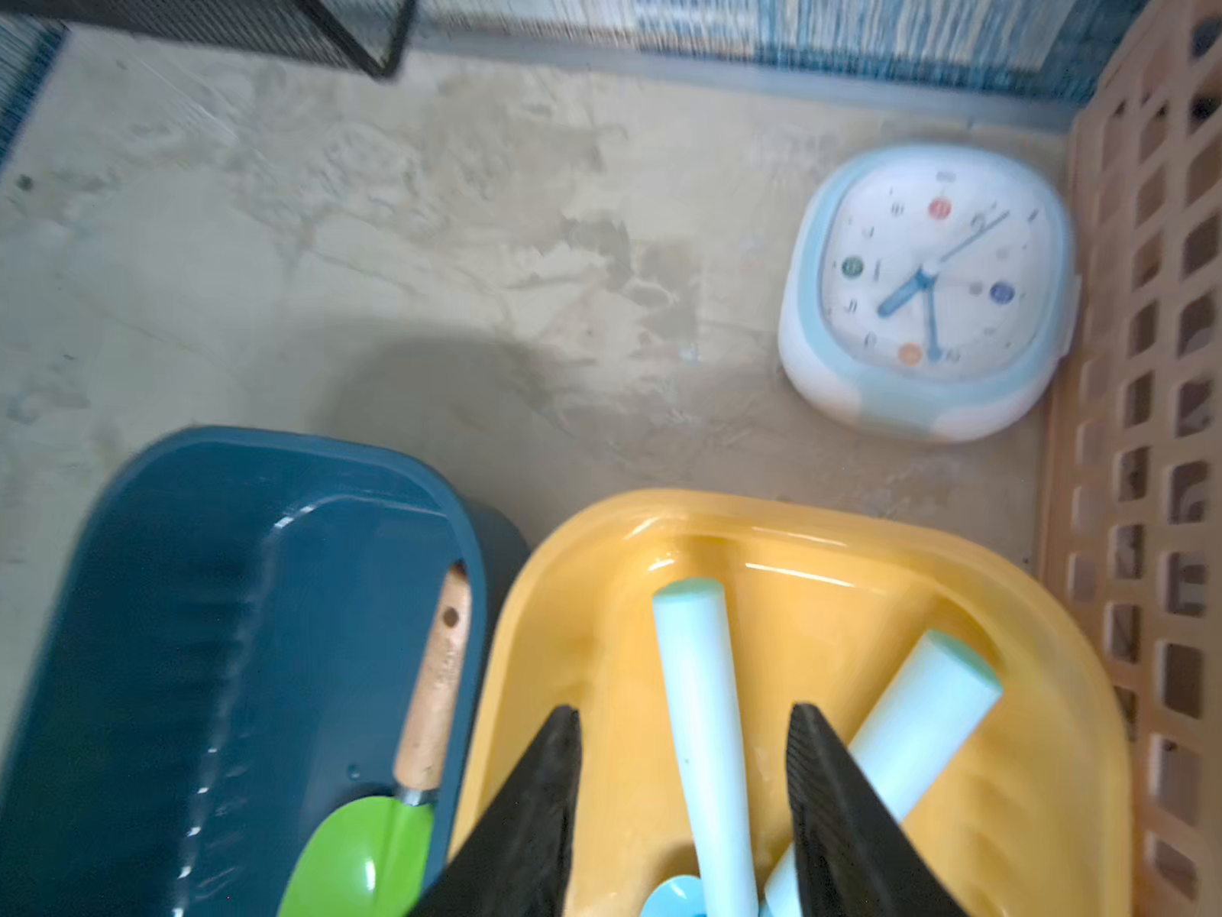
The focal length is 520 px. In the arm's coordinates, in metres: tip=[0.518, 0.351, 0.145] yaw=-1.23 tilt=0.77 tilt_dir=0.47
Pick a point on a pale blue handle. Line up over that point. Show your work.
Pale blue handle: at (699, 635)
Going straight down, the gripper lands at: (715, 695)
Offset right in the picture ≈ -0.005 m
Offset up in the picture ≈ 0.018 m
Picture right, in the arm's axes = (cos(yaw), sin(yaw)) = (cos(-1.23), sin(-1.23)) = (0.334, -0.942)
Picture up, in the arm's axes = (-sin(yaw), cos(yaw)) = (0.942, 0.334)
Move = offset right · picture right + offset up · picture up = -0.005 · (0.334, -0.942) + 0.018 · (0.942, 0.334) = (0.015, 0.011) m
New position = tip + move = (0.518, 0.351) + (0.015, 0.011) = (0.533, 0.362) m
Distance to move = √(0.015² + 0.011²) = 0.019 m
Lined up already (within 0.02 m)? 0.019 < 0.02, so yes
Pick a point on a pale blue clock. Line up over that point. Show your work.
Pale blue clock: at (929, 289)
Going straight down, the gripper lands at: (715, 695)
Offset right in the picture ≈ 0.079 m
Offset up in the picture ≈ 0.128 m
Picture right, in the arm's axes = (cos(yaw), sin(yaw)) = (cos(-1.23), sin(-1.23)) = (0.334, -0.942)
Picture up, in the arm's axes = (-sin(yaw), cos(yaw)) = (0.942, 0.334)
Move = offset right · picture right + offset up · picture up = 0.079 · (0.334, -0.942) + 0.128 · (0.942, 0.334) = (0.147, -0.032) m
New position = tip + move = (0.518, 0.351) + (0.147, -0.032) = (0.665, 0.319) m
Distance to move = √(0.147² + (-0.032)²) = 0.150 m
Lined up already (within 0.02 m)? 0.150 ≥ 0.02, so no
